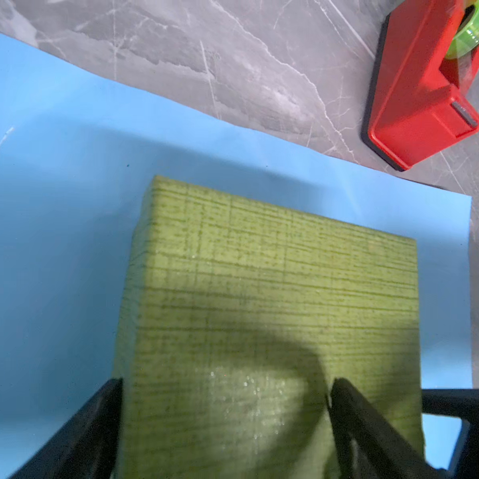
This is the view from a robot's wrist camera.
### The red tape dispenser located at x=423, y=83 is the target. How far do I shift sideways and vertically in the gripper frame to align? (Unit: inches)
6.2 to the right, 3.8 up

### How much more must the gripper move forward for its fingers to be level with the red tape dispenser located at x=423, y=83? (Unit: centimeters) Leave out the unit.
18.0

